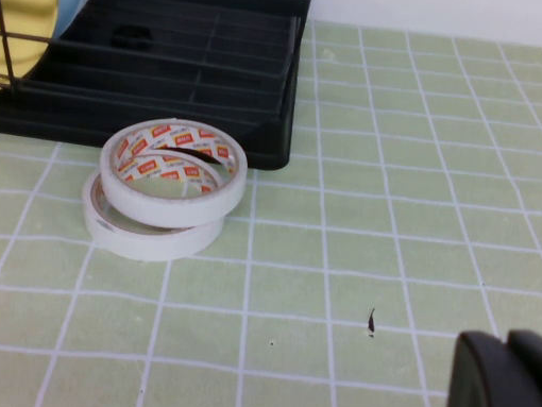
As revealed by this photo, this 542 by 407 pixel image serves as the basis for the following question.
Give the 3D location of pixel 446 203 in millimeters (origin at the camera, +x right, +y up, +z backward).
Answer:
(128, 0, -478)

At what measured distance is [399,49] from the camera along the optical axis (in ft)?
2.160

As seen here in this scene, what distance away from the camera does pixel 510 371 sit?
9.9 centimetres

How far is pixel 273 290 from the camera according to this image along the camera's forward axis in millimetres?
390

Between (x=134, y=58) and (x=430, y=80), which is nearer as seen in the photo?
(x=134, y=58)

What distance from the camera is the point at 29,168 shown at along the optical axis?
0.441 meters

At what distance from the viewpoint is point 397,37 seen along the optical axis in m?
0.679

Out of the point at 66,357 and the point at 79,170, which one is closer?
the point at 66,357

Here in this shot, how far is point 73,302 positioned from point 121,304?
27 millimetres

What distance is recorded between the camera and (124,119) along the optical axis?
0.462 m

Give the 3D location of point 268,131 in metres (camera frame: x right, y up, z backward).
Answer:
(-0.002, 0.053, -0.467)

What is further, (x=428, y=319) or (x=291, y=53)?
(x=291, y=53)

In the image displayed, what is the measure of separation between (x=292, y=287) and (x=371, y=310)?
0.049 metres

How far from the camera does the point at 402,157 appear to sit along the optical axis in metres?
0.515

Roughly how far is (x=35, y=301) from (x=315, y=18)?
0.457 m

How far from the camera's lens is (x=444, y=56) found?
0.660m

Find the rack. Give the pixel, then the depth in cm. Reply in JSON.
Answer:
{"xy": [196, 54], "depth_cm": 55.7}

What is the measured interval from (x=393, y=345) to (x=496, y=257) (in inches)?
4.57
